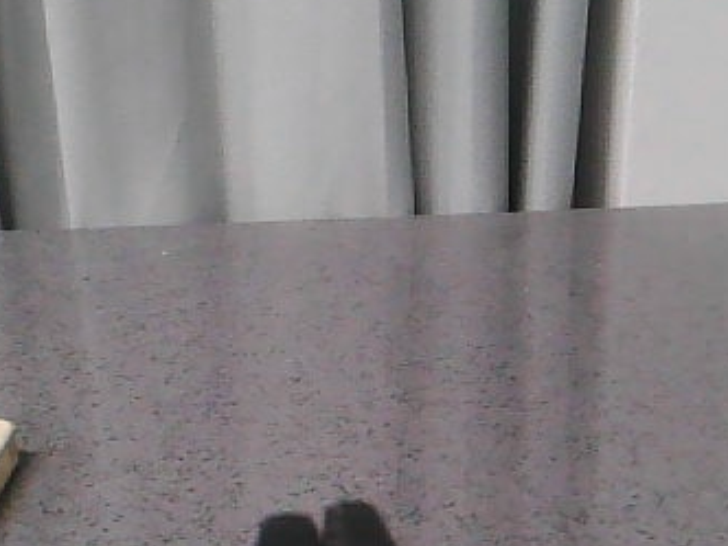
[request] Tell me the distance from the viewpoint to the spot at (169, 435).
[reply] 0.464 metres
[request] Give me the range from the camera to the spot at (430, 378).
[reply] 0.515 metres
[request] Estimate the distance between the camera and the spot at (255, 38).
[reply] 0.740 metres
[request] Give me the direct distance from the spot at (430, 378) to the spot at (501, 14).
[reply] 0.323 metres
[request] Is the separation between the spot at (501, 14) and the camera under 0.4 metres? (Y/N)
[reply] N
